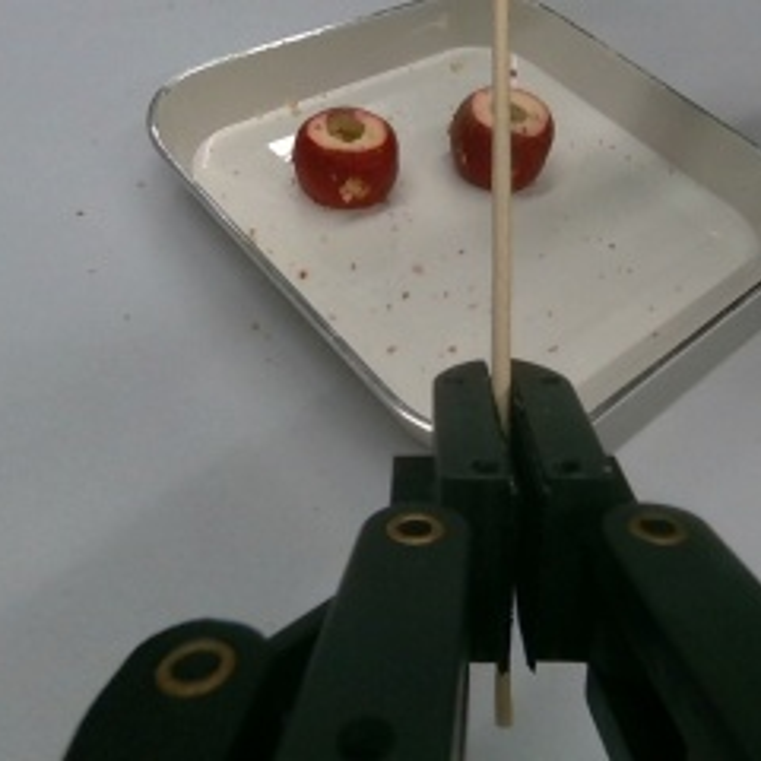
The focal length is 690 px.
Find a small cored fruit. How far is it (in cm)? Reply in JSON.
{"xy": [347, 137], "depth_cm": 19.2}
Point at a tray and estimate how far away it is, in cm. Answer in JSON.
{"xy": [664, 220], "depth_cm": 20.9}
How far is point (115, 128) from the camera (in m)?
0.20
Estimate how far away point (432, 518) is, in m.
0.07
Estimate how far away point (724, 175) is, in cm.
21.6
